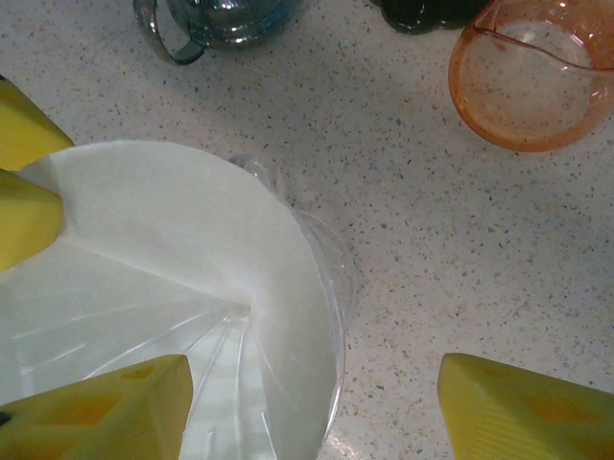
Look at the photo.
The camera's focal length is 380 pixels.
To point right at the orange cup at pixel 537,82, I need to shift 15.4 cm to the right and 5.3 cm up.
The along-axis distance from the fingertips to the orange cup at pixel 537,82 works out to 20.5 cm.
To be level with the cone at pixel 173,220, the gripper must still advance 3.7 cm.
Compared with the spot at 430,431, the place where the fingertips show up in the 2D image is higher.
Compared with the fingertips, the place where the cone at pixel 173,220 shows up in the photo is higher.
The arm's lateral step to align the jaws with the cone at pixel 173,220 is 4.3 cm to the left.
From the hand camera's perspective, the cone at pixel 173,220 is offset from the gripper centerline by 2.5 cm up.
